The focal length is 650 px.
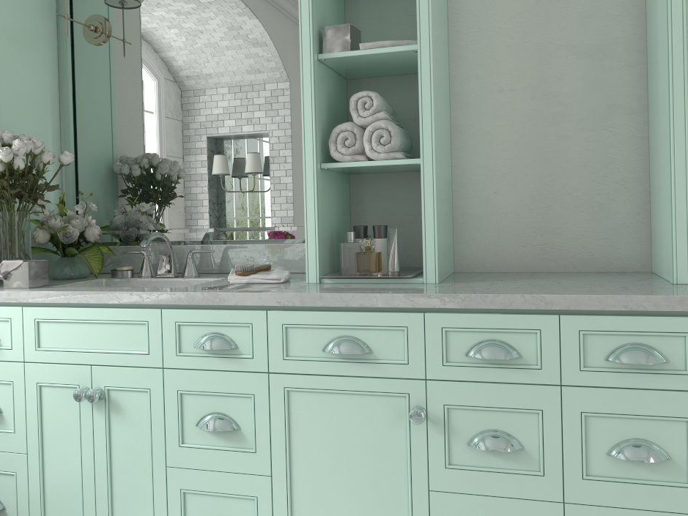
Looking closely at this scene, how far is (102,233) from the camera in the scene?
3013 millimetres

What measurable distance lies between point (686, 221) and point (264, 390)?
1.49 metres

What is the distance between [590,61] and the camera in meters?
2.51

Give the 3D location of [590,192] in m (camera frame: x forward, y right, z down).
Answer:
(2.55, 0.98, -0.26)

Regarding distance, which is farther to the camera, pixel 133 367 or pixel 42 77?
pixel 42 77

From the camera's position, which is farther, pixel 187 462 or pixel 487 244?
pixel 487 244

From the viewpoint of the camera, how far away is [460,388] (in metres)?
2.03

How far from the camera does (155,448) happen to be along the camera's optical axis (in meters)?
2.36

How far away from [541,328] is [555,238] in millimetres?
765

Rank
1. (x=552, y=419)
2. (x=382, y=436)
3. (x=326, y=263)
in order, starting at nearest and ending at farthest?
(x=552, y=419)
(x=382, y=436)
(x=326, y=263)

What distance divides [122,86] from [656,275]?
252 cm

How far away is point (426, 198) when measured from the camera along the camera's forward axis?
2304 mm

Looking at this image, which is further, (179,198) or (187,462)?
(179,198)

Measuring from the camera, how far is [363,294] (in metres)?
2.09

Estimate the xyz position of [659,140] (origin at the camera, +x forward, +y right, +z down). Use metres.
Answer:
(2.27, 1.12, -0.42)

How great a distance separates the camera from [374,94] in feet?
7.83

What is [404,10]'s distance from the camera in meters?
2.71

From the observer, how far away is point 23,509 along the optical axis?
255cm

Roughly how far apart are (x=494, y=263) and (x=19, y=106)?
2259 millimetres

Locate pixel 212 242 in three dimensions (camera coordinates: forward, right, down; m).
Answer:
(3.03, -0.61, -0.07)

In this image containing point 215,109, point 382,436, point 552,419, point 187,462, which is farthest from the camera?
point 215,109

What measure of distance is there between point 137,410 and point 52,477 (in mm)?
468

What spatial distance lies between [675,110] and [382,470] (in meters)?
1.49
